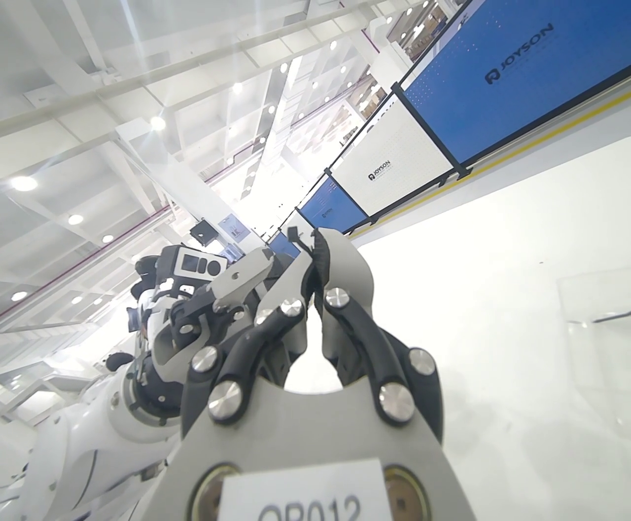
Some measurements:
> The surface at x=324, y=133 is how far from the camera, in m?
Its depth is about 7.487 meters.
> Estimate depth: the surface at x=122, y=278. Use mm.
Maybe 6822 millimeters.
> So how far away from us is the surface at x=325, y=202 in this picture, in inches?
135.9 inches or so.
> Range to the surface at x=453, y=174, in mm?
Approximately 2249 millimeters.
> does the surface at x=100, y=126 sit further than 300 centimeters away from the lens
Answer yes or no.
Yes.
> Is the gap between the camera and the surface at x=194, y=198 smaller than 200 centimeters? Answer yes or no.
No.
